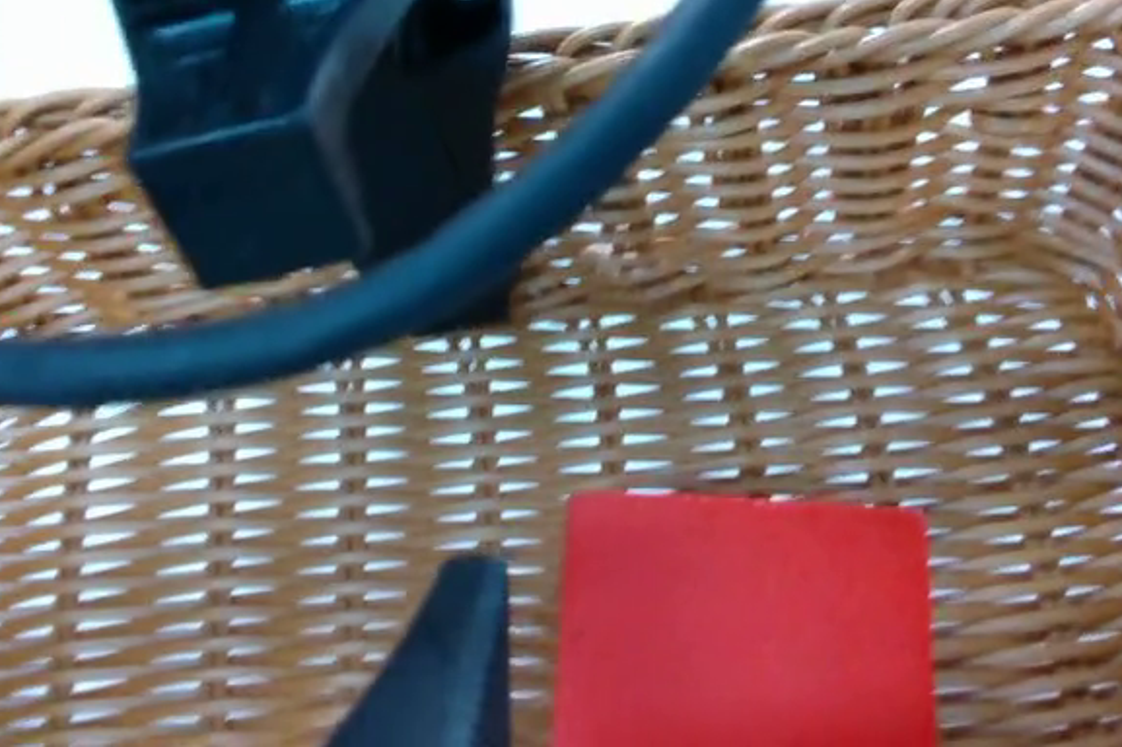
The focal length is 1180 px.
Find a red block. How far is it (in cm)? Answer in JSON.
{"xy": [732, 621], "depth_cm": 17.3}
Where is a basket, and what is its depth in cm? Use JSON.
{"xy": [866, 284], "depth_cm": 25.9}
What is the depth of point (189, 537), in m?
0.243
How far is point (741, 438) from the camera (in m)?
0.246
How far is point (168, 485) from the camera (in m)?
0.248
